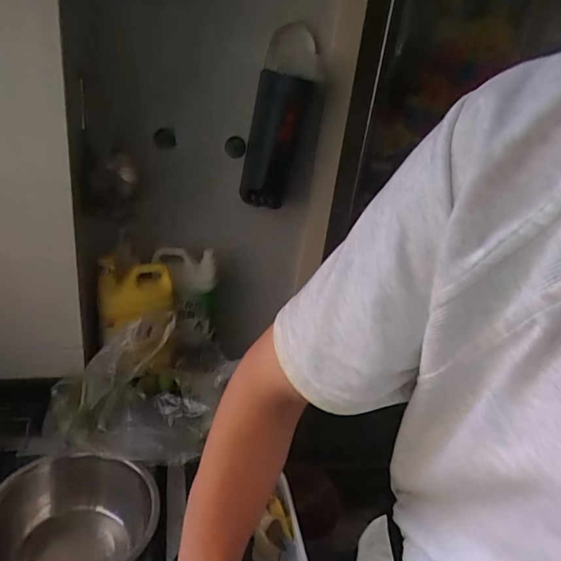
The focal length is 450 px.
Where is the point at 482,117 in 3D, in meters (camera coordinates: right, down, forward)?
(0.099, -0.080, 0.221)

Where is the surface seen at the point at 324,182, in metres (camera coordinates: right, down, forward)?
(0.099, -0.219, 1.009)

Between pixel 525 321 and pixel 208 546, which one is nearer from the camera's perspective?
pixel 525 321

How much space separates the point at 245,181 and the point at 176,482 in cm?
59.4

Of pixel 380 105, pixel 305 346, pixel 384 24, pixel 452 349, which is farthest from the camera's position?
pixel 380 105

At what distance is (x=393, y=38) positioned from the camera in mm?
930

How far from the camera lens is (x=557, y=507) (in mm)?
226

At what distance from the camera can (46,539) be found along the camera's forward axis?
709mm

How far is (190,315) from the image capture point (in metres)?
1.021

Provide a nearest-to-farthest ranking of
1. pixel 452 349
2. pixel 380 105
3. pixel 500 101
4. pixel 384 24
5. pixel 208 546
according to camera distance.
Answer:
pixel 500 101
pixel 452 349
pixel 208 546
pixel 384 24
pixel 380 105

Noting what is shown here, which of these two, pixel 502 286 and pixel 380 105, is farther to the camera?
pixel 380 105

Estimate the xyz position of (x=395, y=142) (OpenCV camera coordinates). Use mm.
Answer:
(289, -348, 1136)

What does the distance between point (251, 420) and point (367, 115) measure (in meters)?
0.821

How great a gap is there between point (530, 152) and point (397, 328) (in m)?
0.123

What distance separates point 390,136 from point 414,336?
36.49 inches

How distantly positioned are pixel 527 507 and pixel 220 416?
234mm

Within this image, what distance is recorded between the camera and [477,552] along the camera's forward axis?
0.336 metres

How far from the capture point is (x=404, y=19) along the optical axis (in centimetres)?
93.5

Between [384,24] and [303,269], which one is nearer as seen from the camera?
[384,24]

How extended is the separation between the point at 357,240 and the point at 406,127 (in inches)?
37.39

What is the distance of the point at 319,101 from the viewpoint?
2.861ft

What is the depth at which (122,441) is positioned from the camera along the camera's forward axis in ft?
2.220

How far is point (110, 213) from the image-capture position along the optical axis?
0.865 meters
